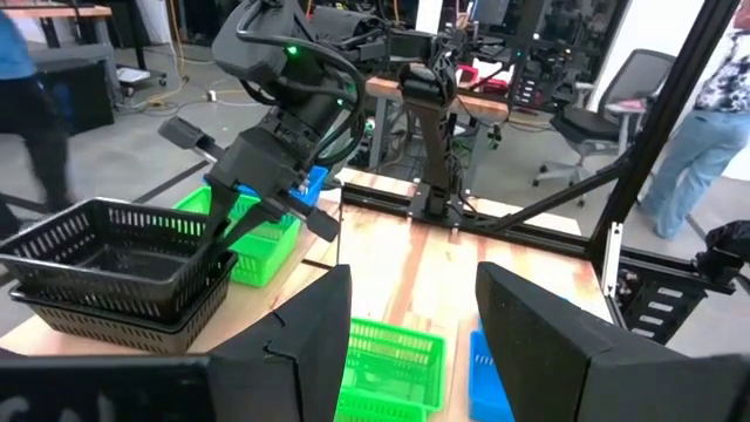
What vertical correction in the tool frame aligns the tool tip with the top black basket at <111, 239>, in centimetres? 11.0 down
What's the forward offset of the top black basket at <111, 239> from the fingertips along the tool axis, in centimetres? 27.8
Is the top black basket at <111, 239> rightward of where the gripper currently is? no
